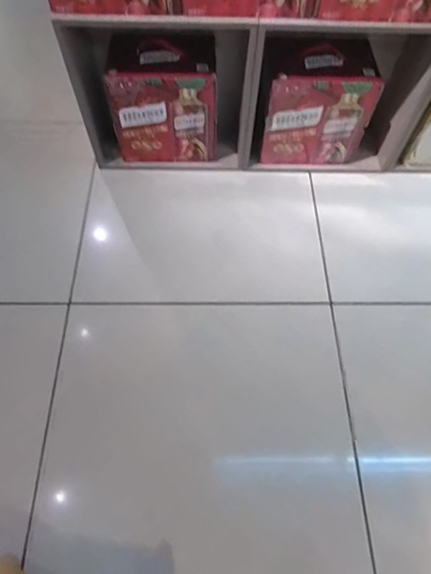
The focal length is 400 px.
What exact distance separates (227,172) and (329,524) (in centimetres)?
86.4

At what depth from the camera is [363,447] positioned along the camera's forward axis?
89.4 centimetres

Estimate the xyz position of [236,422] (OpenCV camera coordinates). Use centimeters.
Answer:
(4.9, 31.6, 93.9)

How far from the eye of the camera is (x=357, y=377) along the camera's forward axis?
99.9 cm

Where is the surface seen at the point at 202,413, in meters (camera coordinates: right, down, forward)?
(-0.031, 0.299, 0.957)

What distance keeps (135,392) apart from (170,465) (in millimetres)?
187

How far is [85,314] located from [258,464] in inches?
20.42

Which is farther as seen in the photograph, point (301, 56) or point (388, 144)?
point (388, 144)

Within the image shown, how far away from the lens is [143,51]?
3.081 ft

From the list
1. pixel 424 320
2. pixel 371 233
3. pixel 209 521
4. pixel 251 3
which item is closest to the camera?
pixel 251 3

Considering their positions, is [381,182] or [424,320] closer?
[424,320]

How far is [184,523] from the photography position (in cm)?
88.2

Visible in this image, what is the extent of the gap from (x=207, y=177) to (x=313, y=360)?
564 millimetres

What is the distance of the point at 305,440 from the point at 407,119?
804 mm

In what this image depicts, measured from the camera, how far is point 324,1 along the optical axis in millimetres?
746

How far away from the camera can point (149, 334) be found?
96.4 cm

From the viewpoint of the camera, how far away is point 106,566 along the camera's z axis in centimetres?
72.3

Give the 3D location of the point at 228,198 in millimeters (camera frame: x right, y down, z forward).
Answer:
(36, -243, 1109)

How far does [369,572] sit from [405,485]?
193 millimetres

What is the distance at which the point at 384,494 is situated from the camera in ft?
2.673

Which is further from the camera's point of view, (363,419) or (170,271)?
(170,271)

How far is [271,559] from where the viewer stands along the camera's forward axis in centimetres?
78.9

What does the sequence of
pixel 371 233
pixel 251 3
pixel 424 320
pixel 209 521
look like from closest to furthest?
pixel 251 3 → pixel 209 521 → pixel 424 320 → pixel 371 233
